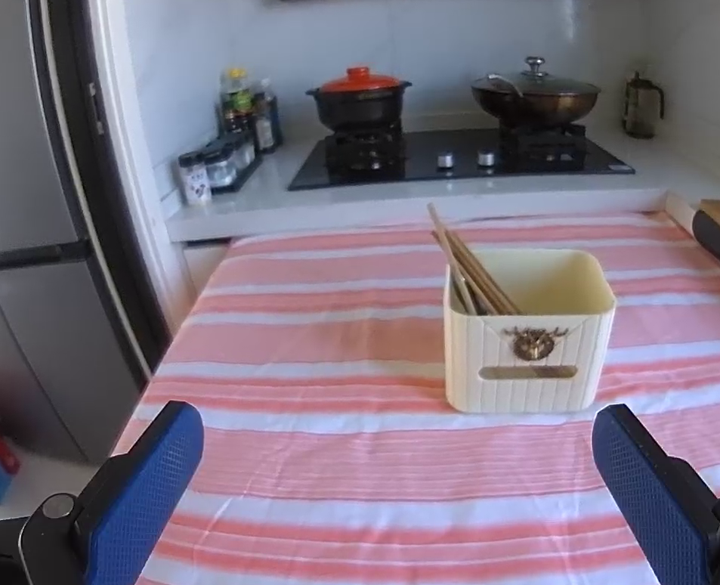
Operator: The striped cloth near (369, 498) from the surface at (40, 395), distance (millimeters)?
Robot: around 1272 millimeters
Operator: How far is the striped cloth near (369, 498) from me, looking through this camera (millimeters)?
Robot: around 390 millimeters
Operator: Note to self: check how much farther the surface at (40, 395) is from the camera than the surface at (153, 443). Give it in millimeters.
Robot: around 1078 millimeters
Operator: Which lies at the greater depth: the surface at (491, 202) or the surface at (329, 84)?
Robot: the surface at (329, 84)
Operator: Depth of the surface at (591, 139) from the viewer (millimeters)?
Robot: around 1123 millimeters
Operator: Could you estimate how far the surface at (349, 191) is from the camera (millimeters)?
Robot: around 902 millimeters
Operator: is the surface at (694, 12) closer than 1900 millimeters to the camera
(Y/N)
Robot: Y
